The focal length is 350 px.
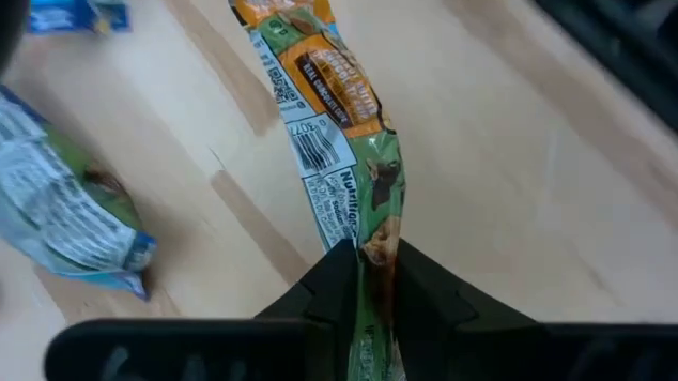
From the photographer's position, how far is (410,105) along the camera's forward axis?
131mm

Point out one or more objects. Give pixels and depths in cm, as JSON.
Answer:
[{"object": "multicoloured granola bar", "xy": [339, 126], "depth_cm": 9.7}]

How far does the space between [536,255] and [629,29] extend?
8.3 cm

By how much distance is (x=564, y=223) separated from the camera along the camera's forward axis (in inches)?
4.66

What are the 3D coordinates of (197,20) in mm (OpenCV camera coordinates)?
(-61, -73, 149)

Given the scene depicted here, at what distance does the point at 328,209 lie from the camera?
10.6cm

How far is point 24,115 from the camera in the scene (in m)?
0.142

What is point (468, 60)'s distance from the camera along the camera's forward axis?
0.128 meters

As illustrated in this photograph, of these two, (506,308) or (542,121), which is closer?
(506,308)

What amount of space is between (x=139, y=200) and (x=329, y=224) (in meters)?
0.092

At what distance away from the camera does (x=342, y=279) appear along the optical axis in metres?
0.075

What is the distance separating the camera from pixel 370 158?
9.4 centimetres

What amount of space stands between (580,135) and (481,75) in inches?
1.57

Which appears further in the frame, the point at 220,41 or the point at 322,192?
the point at 220,41

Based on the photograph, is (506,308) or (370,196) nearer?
(506,308)

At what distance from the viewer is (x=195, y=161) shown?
144mm

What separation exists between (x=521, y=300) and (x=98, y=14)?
0.207 meters

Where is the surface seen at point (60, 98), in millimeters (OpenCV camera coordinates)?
(-127, -42, 158)
